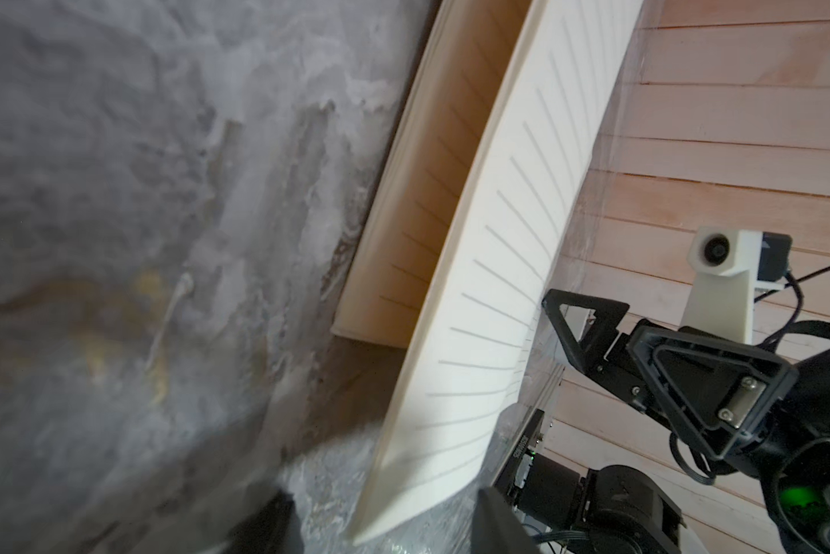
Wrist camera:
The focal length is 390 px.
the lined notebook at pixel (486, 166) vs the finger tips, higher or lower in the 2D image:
higher
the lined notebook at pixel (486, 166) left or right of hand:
right
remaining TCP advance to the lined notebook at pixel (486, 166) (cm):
2.1
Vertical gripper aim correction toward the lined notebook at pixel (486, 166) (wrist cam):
up
